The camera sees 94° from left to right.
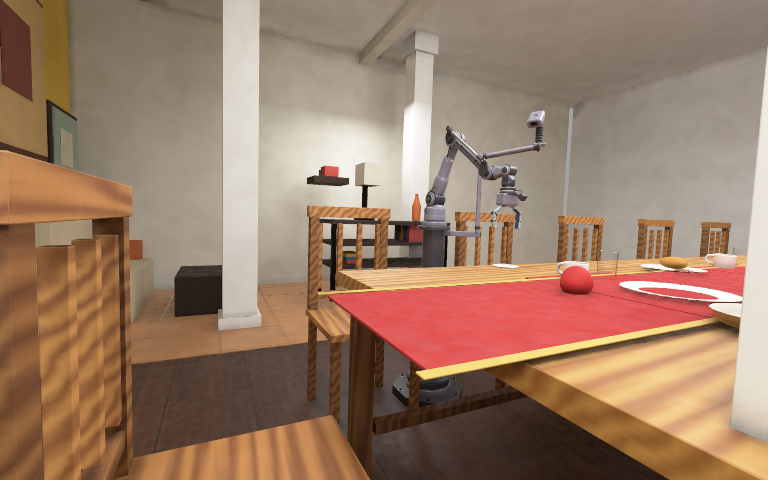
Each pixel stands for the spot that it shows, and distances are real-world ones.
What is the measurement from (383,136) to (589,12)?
9.193 ft

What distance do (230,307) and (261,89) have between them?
297.6cm

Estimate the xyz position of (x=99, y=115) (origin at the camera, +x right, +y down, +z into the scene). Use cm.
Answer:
(-306.1, -134.0, 385.4)

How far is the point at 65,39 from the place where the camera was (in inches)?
142.82

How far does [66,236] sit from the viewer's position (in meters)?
2.713

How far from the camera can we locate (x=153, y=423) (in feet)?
5.187

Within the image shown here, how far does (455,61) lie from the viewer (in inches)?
205.24

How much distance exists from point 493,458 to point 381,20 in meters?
4.426

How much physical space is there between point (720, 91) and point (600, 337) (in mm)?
6471

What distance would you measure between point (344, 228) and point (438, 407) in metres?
3.922

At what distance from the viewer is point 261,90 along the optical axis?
452.6cm

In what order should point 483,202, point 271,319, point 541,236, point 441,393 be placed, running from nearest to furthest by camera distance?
point 441,393, point 271,319, point 483,202, point 541,236

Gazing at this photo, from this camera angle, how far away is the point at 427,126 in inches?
180.37

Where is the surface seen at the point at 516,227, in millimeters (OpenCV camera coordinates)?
(556, -52, 1502)

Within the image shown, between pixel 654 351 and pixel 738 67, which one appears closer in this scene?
pixel 654 351

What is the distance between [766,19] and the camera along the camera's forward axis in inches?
154.27

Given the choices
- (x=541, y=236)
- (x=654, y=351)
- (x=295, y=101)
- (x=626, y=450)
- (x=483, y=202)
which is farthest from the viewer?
(x=541, y=236)

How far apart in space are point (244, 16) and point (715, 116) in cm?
609.3

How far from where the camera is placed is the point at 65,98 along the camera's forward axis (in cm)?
362.7

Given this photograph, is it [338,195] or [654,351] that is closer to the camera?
[654,351]

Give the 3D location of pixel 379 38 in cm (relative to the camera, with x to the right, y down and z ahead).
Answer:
(-5.5, -248.0, 440.8)

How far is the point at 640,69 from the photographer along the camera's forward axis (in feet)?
17.345

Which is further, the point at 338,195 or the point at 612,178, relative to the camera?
the point at 612,178
